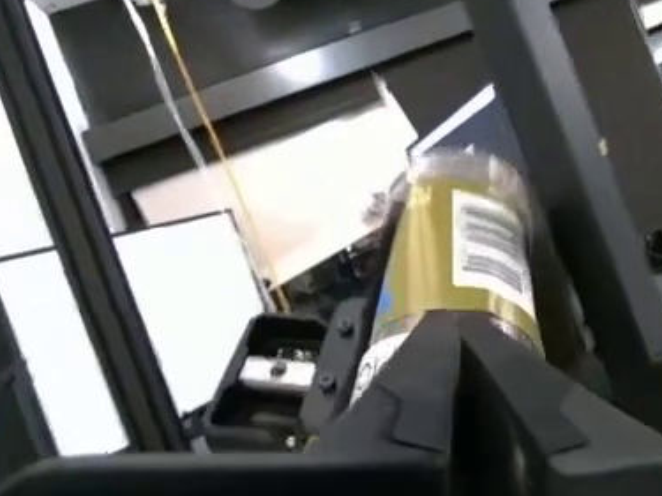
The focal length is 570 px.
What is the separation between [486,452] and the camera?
7.9 centimetres

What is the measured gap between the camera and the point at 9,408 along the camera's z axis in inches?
111.65

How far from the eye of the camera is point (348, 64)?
3.49 metres

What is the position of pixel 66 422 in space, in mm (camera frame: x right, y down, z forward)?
(-1029, 687, 2391)

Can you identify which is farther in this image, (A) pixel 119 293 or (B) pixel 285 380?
(A) pixel 119 293

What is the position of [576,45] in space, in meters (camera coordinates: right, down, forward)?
(1.500, -1.242, 3.305)

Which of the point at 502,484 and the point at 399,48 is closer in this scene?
the point at 502,484

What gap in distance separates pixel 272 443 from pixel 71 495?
0.17 meters

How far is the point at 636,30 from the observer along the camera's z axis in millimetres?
3269

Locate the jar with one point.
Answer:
[465, 262]

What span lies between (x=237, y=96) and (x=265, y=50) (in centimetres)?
33.3

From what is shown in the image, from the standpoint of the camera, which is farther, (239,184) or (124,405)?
(239,184)

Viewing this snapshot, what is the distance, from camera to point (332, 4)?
3517 millimetres

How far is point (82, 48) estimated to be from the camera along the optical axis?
3.68 metres

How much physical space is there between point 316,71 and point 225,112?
24.00 inches

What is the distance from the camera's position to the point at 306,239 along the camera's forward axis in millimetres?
3490

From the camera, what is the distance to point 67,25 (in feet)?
12.11

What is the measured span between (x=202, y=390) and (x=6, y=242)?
132.8 centimetres
